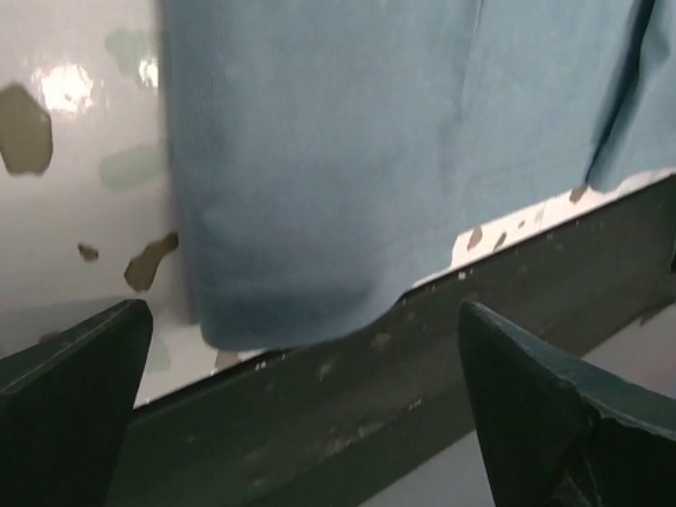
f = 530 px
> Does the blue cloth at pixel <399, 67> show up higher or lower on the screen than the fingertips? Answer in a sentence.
In the picture, the blue cloth at pixel <399, 67> appears higher than the fingertips.
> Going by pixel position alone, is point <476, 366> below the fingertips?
Yes.
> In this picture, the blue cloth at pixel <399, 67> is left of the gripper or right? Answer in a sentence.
The side of the gripper that the blue cloth at pixel <399, 67> is on is the right.
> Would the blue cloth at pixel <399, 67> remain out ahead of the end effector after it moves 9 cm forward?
no
